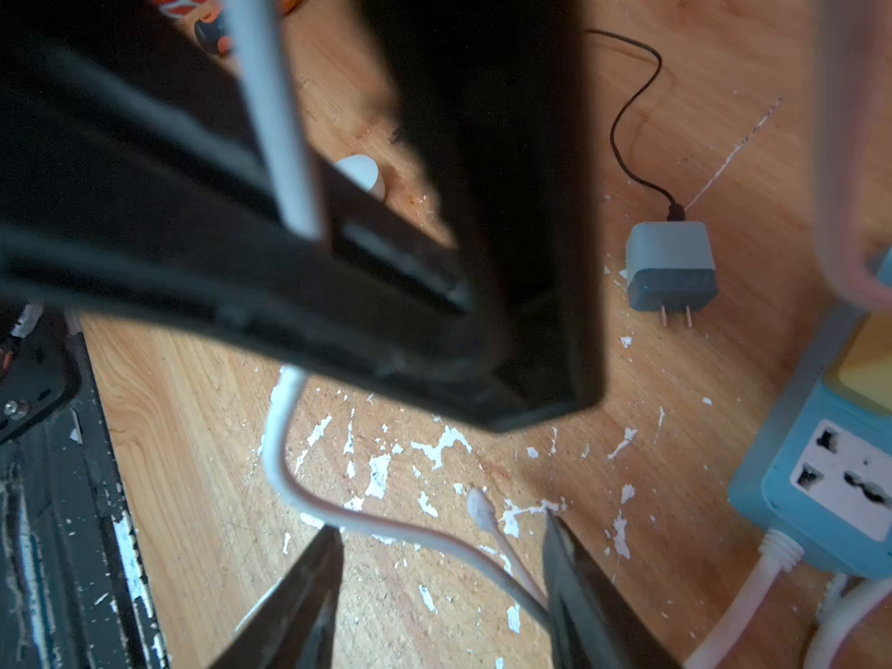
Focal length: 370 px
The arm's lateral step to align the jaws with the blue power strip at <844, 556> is 163 mm right.
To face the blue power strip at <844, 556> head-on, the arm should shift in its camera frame down.
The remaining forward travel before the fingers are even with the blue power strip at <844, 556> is 37 mm.
